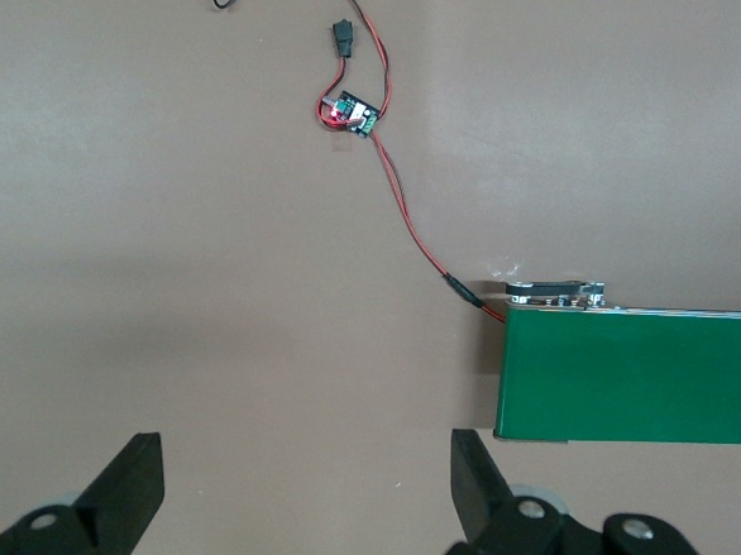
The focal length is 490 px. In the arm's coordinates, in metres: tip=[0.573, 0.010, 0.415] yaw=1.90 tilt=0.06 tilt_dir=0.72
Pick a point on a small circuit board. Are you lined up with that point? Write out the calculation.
Small circuit board: pixel (349, 109)
Going straight down, the gripper lands at: (324, 259)
Error right in the image ≈ 0.033 m
Error up in the image ≈ 0.171 m
Image right, in the arm's axes = (cos(yaw), sin(yaw)) = (cos(1.90), sin(1.90)) = (-0.323, 0.946)
Image up, in the arm's axes = (-sin(yaw), cos(yaw)) = (-0.946, -0.323)
Move = error right × image right + error up × image up = 0.033 × (-0.323, 0.946) + 0.171 × (-0.946, -0.323) = (-0.172, -0.024) m
Target = tip + move = (0.573, 0.010) + (-0.172, -0.024) = (0.401, -0.014) m
Distance to move = √((-0.172)² + (-0.024)²) = 0.174 m
Lined up (within 0.02 m)? 0.174 ≥ 0.02, so no
